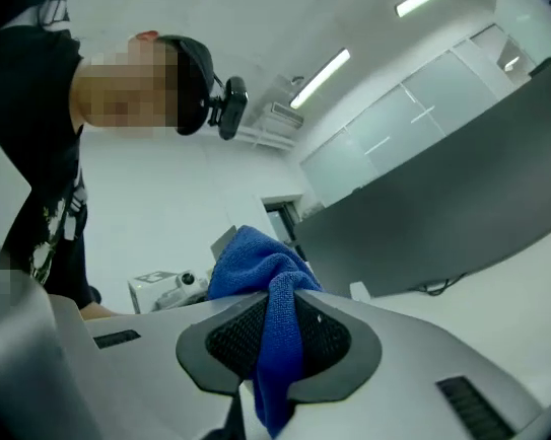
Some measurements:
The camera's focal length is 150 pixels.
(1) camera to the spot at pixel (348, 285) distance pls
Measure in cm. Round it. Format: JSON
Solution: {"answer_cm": 37}
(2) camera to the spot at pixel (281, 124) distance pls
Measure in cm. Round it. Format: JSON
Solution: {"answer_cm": 260}
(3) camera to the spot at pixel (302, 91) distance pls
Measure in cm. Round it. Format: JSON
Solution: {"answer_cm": 176}
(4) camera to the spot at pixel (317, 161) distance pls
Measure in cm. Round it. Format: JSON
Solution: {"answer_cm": 275}
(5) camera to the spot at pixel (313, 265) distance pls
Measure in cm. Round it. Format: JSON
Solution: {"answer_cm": 43}
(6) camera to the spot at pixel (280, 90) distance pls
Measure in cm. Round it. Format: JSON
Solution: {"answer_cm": 237}
